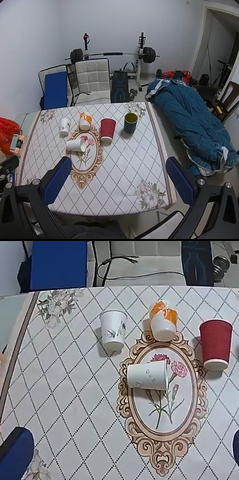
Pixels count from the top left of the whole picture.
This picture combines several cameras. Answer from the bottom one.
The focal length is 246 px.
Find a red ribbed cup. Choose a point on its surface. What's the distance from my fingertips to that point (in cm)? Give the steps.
Where the fingertips would meet: at (130, 421), depth: about 13.1 cm
Red ribbed cup: at (215, 344), depth: about 57.3 cm
Forward = object depth - fingertip depth = 57.3 - 13.1 = 44.2 cm
Right of the fingertips: about 20.3 cm
Down from the fingertips: about -6.5 cm
Straight-line distance = sqrt(forward^2 + right^2 + down^2) = sqrt(44.2^2 + 20.3^2 + (-6.5)^2) = 49.1 cm
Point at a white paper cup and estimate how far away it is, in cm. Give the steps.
Location: (147, 376)
Edge pixels: (126, 376), (168, 376)
Apparent span = 168 - 126 = 42 px
True span: about 9.5 cm
Distance from the camera = focal length * true span / apparent span = 246 * 9.5 / 42 = 55.6 cm
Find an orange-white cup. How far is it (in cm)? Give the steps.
Location: (163, 320)
Edge pixels: (163, 301), (163, 342)
Apparent span = 342 - 301 = 41 px
True span: about 10.6 cm
Distance from the camera = focal length * true span / apparent span = 246 * 10.6 / 41 = 63.6 cm
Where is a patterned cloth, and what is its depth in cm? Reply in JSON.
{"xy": [90, 465], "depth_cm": 50.5}
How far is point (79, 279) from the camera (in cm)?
117.3
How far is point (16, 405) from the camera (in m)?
0.587
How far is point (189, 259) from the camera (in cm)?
174.1
